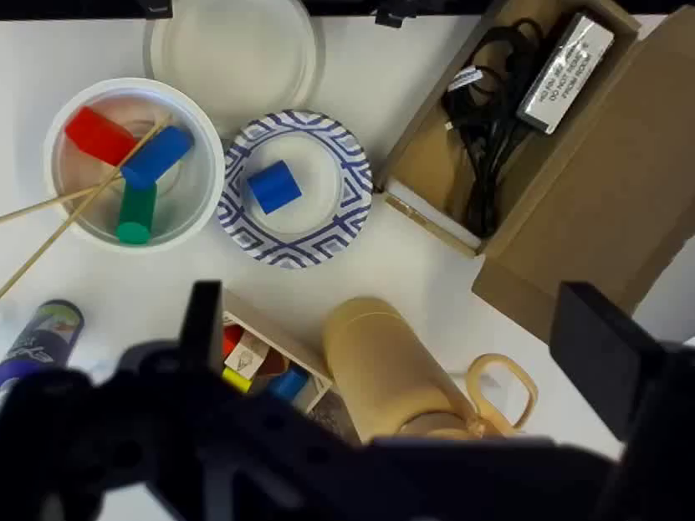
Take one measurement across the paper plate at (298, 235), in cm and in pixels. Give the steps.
Physical size ≈ 15.0 cm
Edge pixels: (285, 266), (308, 111)
Size in pixels = sqrt((308 - 285)^2 + (266 - 111)^2) = 157 px
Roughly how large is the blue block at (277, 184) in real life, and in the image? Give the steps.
Physical size ≈ 4.1 cm
Edge pixels: (255, 198), (292, 176)
Size in pixels = sqrt((292 - 255)^2 + (198 - 176)^2) = 43 px
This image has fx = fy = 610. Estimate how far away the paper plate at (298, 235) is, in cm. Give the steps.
Depth = focal length * physical size / size in pixels = 610 * 15.0 / 157 = 58.3 cm
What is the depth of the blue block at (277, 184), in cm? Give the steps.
Depth = focal length * physical size / size in pixels = 610 * 4.1 / 43 = 58.2 cm
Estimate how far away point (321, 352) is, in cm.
65.7
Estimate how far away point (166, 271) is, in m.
0.620
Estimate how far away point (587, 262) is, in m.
0.555
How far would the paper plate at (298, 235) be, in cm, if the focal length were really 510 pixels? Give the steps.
Depth = focal length * physical size / size in pixels = 510 * 15.0 / 157 = 48.7 cm
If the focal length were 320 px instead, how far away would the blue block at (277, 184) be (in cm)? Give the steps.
Depth = focal length * physical size / size in pixels = 320 * 4.1 / 43 = 30.5 cm
